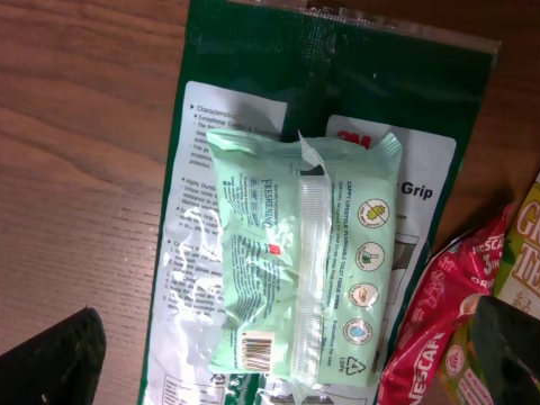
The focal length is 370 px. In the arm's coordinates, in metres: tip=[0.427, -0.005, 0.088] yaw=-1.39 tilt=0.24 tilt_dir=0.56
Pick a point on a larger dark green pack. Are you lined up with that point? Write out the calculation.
Larger dark green pack: pixel (342, 73)
Spot straight below the gripper: (293, 256)
Offset right in the image ≈ 0.019 m
Offset up in the image ≈ 0.077 m
Image right, in the arm's axes = (cos(yaw), sin(yaw)) = (cos(-1.39), sin(-1.39)) = (0.180, -0.984)
Image up, in the arm's axes = (-sin(yaw), cos(yaw)) = (0.984, 0.180)
Move = offset right × image right + offset up × image up = 0.019 × (0.180, -0.984) + 0.077 × (0.984, 0.180) = (0.079, -0.005) m
New position = tip + move = (0.427, -0.005) + (0.079, -0.005) = (0.506, -0.010) m
Length of the move = √(0.079² + (-0.005)²) = 0.079 m
Lined up (within 0.02 m)? 0.079 ≥ 0.02, so no
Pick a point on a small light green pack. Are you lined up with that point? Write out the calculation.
Small light green pack: pixel (307, 190)
Spot straight below the gripper: (293, 256)
Offset right in the image ≈ 0.005 m
Offset up in the image ≈ 0.029 m
Image right, in the arm's axes = (cos(yaw), sin(yaw)) = (cos(-1.39), sin(-1.39)) = (0.180, -0.984)
Image up, in the arm's axes = (-sin(yaw), cos(yaw)) = (0.984, 0.180)
Move = offset right × image right + offset up × image up = 0.005 × (0.180, -0.984) + 0.029 × (0.984, 0.180) = (0.029, 0.000) m
New position = tip + move = (0.427, -0.005) + (0.029, 0.000) = (0.456, -0.005) m
Length of the move = √(0.029² + 0.000²) = 0.029 m
Lined up (within 0.02 m)? 0.029 ≥ 0.02, so no
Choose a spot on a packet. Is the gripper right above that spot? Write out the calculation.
Packet: pixel (459, 273)
Spot straight below the gripper: (293, 256)
Offset right in the image ≈ 0.077 m
Offset up in the image ≈ -0.014 m
Image right, in the arm's axes = (cos(yaw), sin(yaw)) = (cos(-1.39), sin(-1.39)) = (0.180, -0.984)
Image up, in the arm's axes = (-sin(yaw), cos(yaw)) = (0.984, 0.180)
Move = offset right × image right + offset up × image up = 0.077 × (0.180, -0.984) + (-0.014) × (0.984, 0.180) = (0.000, -0.078) m
New position = tip + move = (0.427, -0.005) + (0.000, -0.078) = (0.427, -0.083) m
Length of the move = √(0.000² + (-0.078)²) = 0.078 m
Lined up (within 0.02 m)? 0.078 ≥ 0.02, so no
